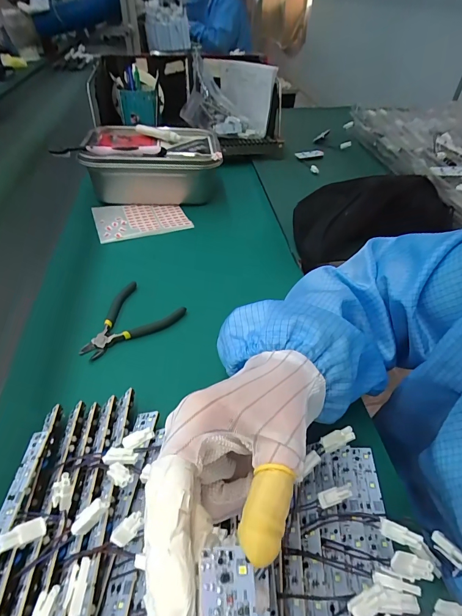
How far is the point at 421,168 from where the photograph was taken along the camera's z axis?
0.656 m

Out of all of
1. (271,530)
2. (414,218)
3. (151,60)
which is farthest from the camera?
(151,60)

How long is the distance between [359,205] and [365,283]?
0.208 m

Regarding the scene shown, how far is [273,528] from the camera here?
0.143 m

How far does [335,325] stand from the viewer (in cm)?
25.3

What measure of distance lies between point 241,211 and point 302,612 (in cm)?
55.6

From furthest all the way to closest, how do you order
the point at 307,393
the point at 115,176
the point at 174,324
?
1. the point at 115,176
2. the point at 174,324
3. the point at 307,393

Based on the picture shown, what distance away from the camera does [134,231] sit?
56.4cm

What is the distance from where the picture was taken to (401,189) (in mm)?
506

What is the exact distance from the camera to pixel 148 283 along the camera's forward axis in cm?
58.7

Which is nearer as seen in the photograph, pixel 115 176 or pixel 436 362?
pixel 436 362

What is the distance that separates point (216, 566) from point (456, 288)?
10.44 inches

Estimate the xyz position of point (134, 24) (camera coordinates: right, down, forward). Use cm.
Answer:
(-32.0, -94.2, 113.3)

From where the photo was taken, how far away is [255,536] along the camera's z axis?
0.138 metres

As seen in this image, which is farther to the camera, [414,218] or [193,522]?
[414,218]

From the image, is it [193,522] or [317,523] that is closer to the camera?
[193,522]

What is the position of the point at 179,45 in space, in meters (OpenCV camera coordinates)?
(-0.280, -1.438, 1.870)

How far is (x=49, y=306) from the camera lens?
473mm

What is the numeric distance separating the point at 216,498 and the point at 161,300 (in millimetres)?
459

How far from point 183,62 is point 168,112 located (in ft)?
0.379

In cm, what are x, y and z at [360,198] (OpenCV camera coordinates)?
(19.3, -16.3, 50.7)

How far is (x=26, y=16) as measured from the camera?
5.811 ft

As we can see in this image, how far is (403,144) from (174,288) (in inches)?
23.88
